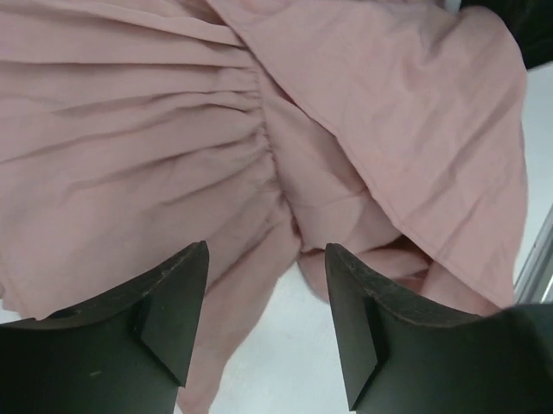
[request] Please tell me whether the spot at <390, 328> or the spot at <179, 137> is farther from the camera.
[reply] Farther: the spot at <179, 137>
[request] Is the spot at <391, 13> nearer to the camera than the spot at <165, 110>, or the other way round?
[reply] The spot at <165, 110> is in front.
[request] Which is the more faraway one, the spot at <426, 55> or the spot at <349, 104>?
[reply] The more distant is the spot at <426, 55>.
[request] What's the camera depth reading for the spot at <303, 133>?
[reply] The depth is 17.7 cm.
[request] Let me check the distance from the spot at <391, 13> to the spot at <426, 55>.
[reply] It comes to 3.6 cm.
